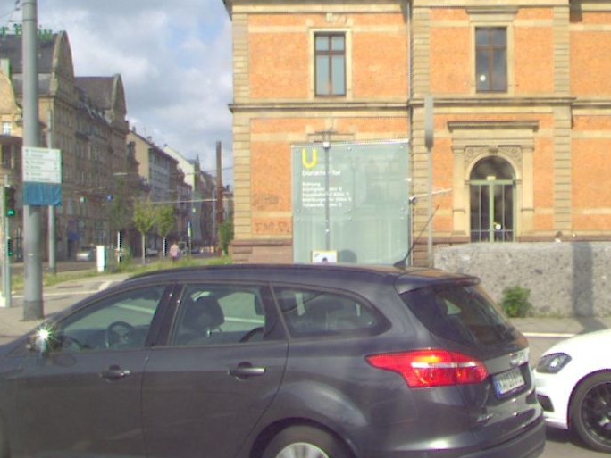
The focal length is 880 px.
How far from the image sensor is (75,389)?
5548 mm

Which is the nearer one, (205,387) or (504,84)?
(205,387)

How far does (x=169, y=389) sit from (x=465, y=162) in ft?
96.7

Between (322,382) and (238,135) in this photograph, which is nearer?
(322,382)

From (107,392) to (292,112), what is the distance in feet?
97.4

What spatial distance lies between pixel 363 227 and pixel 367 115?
1007 centimetres

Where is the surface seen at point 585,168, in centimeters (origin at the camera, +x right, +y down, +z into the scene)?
(1105, -231, 3430)

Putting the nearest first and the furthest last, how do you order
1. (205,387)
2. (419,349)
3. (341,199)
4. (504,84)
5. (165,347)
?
(419,349) < (205,387) < (165,347) < (341,199) < (504,84)

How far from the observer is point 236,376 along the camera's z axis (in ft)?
16.5

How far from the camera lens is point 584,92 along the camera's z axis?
34373mm

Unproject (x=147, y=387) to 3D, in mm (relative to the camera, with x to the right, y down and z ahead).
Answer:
(-933, 910, 5240)

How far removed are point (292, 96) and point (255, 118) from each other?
5.54 ft

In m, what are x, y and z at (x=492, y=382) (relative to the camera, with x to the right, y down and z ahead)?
(1.12, 0.88, 5.17)

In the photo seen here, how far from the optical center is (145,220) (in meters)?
62.7

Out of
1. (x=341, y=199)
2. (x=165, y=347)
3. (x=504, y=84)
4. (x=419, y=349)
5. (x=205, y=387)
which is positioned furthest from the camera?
(x=504, y=84)

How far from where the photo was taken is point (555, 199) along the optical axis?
1319 inches

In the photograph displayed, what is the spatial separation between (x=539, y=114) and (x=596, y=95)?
108 inches

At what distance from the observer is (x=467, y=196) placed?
39.7m

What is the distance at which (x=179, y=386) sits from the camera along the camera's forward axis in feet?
16.9

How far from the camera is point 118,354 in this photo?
545cm

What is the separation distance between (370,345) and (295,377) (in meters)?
0.45

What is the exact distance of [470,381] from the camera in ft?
16.1

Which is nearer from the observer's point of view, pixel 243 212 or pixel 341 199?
pixel 341 199
